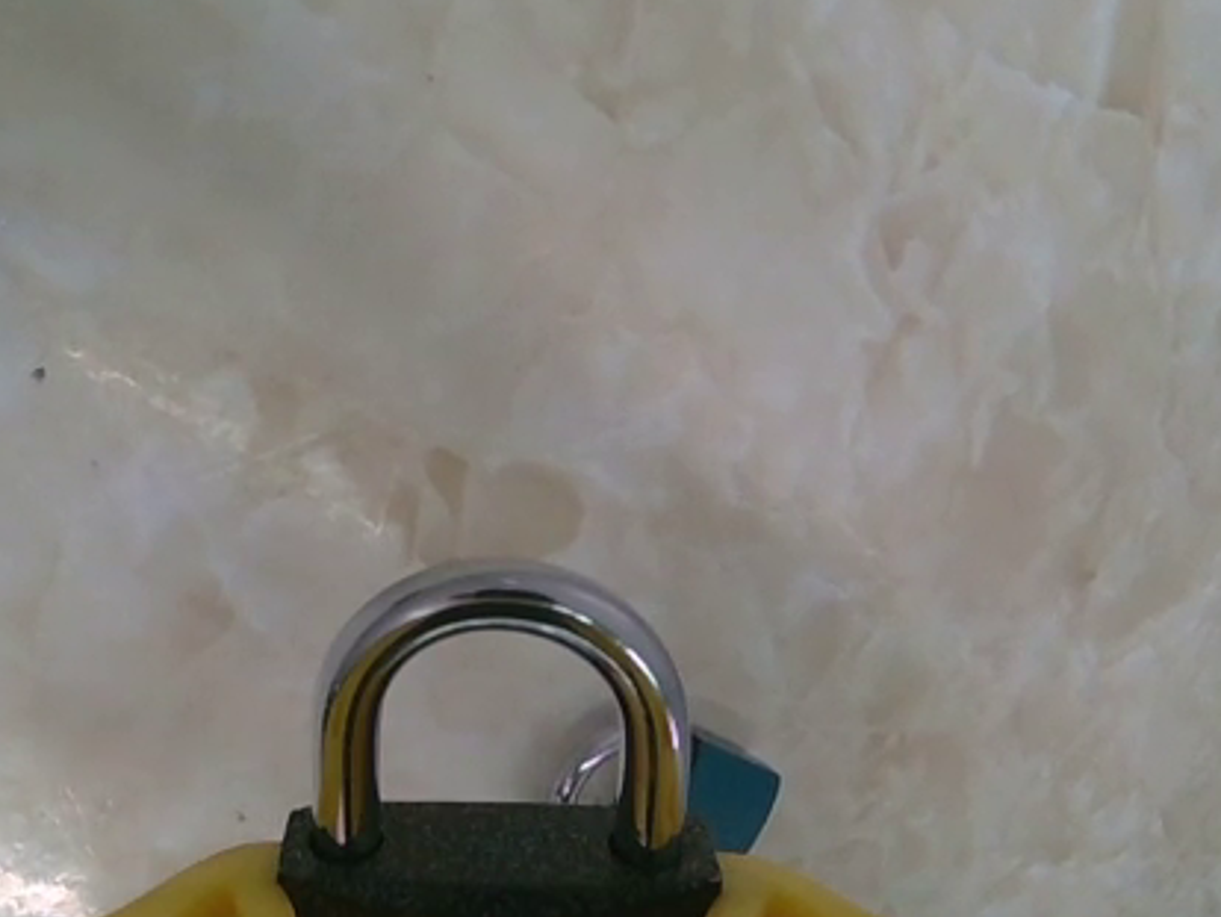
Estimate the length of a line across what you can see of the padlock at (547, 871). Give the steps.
True size ~ 3.2 cm
Opposite edges: (281, 871), (718, 871)
Apparent size = 718 - 281 = 437 px
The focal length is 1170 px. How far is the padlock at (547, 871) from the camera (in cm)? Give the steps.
Depth = focal length * true size / apparent size = 1170 * 3.2 / 437 = 8.6 cm
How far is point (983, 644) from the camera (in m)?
0.33
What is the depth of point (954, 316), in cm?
27.0
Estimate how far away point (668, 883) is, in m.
0.08
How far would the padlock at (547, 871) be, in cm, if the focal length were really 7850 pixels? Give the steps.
Depth = focal length * true size / apparent size = 7850 * 3.2 / 437 = 57.5 cm
